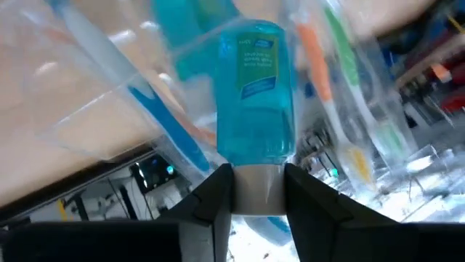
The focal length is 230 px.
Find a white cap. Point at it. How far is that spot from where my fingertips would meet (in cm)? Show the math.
Where the fingertips would meet: pixel (256, 171), depth ≈ 10.9 cm
White cap: pixel (259, 178), depth ≈ 8.9 cm
Ahead = object depth − fingertip depth = 8.9 − 10.9 = -2.0 cm
Right of the fingertips ≈ -0.1 cm
Down from the fingertips ≈ -0.1 cm
Straight-line distance = √(ahead² + right² + down²) = √((-2.0)² + (-0.1)² + (-0.1)²) = 2.0 cm
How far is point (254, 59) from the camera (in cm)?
9.9
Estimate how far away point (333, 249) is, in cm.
6.0
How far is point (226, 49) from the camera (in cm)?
10.4
